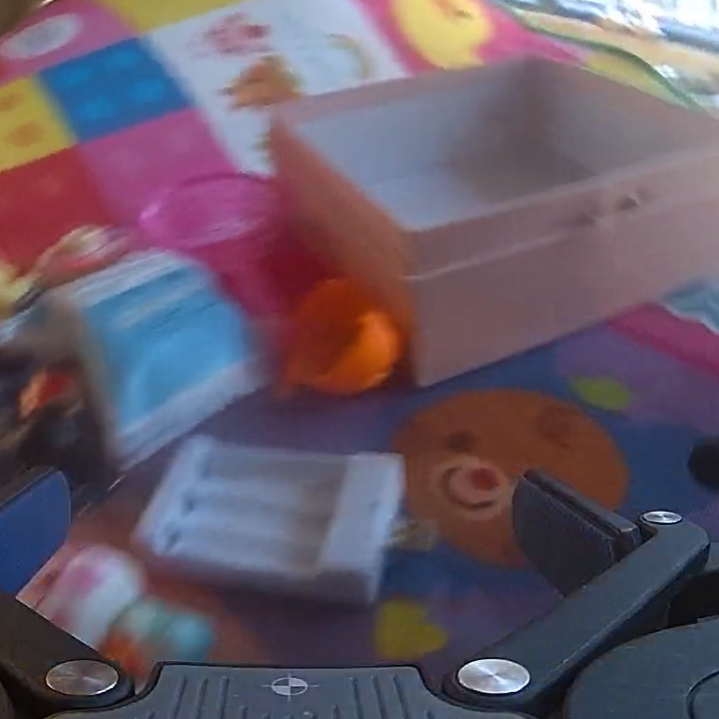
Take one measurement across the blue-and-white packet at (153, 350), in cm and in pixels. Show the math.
Real span ≈ 6.6 cm
Edge pixels: (88, 379), (241, 312)
Span in the image = √((241 - 88)² + (379 - 312)²) = 167 px
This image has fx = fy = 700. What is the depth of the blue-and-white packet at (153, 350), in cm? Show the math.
Depth = focal length · real span / span in the image = 700 · 6.6 / 167 = 27.7 cm
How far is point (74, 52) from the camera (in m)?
0.52
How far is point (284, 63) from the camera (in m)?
0.55
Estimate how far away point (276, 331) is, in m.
0.29
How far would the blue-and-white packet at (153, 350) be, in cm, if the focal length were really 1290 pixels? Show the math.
Depth = focal length · real span / span in the image = 1290 · 6.6 / 167 = 51.0 cm
